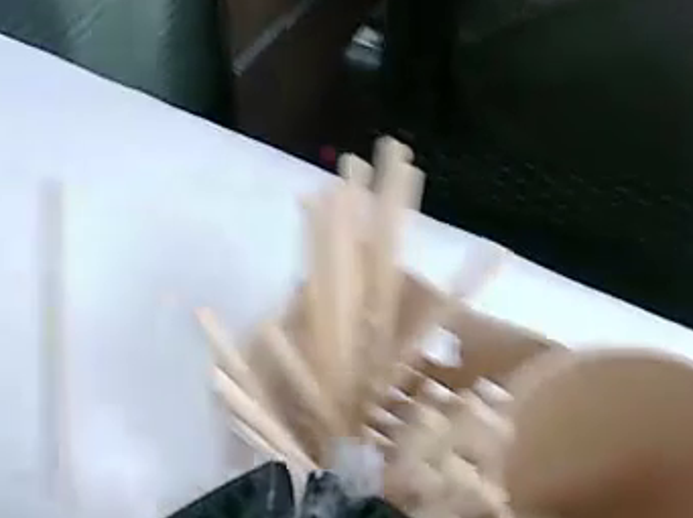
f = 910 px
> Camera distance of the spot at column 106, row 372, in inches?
Roughly 16.7 inches
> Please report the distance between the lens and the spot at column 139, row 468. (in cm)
Roughly 39.4 centimetres
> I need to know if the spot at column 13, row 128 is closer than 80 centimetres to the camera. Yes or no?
Yes
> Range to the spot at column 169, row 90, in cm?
Roughly 142.5 centimetres
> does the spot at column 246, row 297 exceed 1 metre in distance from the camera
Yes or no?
No
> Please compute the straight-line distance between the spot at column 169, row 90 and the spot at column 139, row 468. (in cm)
Roughly 110.2 centimetres
